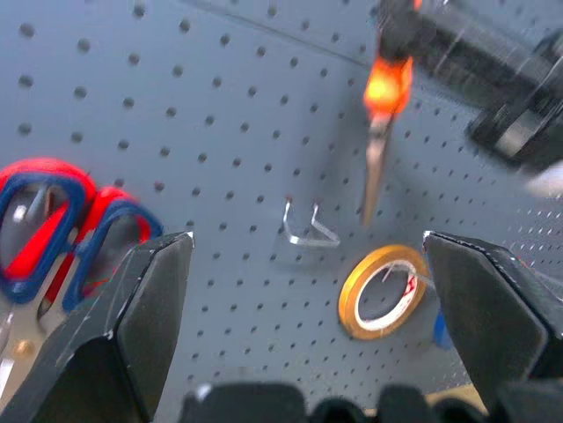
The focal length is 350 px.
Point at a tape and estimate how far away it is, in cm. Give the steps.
Position in the image: (390, 256)
Edges: (345, 328), (420, 253)
Size in pixels = sqrt((420 - 345)**2 + (328 - 253)**2) = 106 px
True size ~ 10.5 cm
Depth = focal length * true size / size in pixels = 350 * 10.5 / 106 = 34.7 cm
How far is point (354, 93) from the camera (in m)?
0.26
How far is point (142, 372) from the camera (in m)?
0.07
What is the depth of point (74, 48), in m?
0.18
